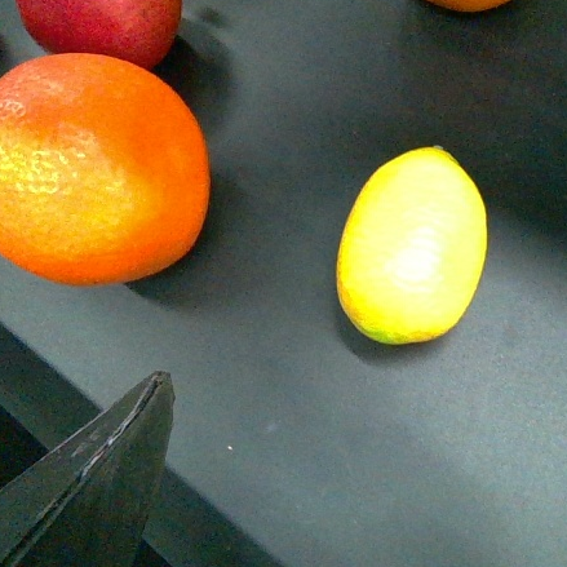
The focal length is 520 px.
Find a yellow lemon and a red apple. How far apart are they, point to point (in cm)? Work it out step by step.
Yellow lemon: at (412, 248), depth: about 18.0 cm
Red apple: at (97, 4), depth: about 23.3 cm
Difference across the image: about 17.7 cm
Depth difference = 23.3 - 18.0 = 5.3 cm
Total distance = sqrt(difference across the image^2 + depth difference^2) = sqrt(17.7^2 + 5.3^2) = 18.5 cm
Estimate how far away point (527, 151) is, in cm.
24.2
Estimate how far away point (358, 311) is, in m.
0.189
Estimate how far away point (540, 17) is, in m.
0.267
